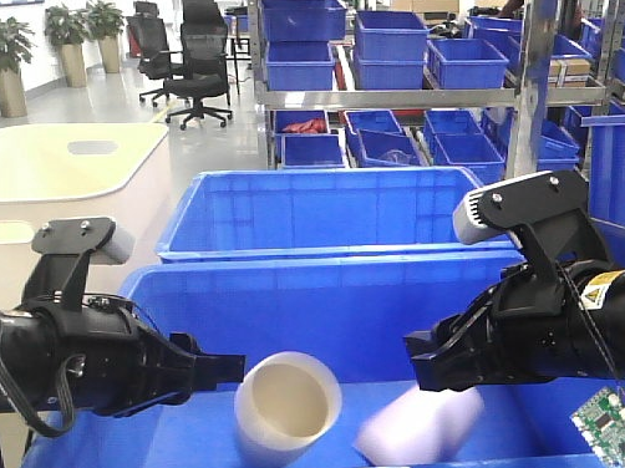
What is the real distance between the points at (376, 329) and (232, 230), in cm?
39.8
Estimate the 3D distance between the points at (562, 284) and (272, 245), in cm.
73.0
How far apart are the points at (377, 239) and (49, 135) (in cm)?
53.8
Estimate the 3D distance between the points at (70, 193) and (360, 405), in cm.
63.0
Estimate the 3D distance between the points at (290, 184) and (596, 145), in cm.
48.8
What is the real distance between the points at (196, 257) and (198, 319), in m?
0.068
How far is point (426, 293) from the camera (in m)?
0.671
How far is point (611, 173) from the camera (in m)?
0.922
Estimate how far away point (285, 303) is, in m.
0.659
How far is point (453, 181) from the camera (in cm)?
98.0
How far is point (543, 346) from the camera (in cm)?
33.9
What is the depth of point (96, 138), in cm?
96.4
